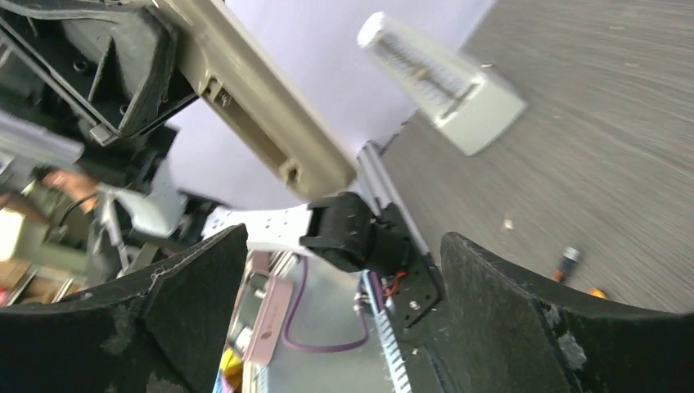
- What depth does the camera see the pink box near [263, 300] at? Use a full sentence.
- From where the picture was taken, the pink box near [263, 300] is about 74.4 cm away.
